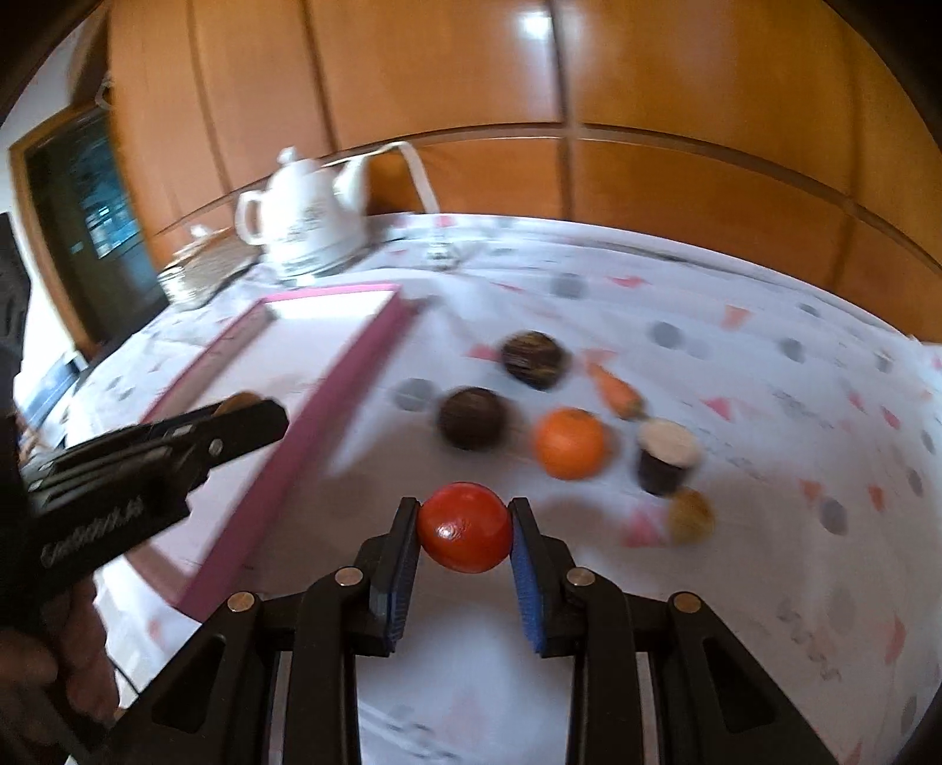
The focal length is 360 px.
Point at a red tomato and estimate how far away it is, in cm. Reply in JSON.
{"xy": [465, 529], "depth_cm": 10.0}
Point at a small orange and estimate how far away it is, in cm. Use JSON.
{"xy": [570, 442], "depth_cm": 17.3}
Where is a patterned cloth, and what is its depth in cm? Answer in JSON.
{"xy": [753, 383], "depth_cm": 22.2}
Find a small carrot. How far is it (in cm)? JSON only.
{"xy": [623, 399], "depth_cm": 21.0}
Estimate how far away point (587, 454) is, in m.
0.17
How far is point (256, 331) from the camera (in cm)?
35.7
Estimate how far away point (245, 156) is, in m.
0.53
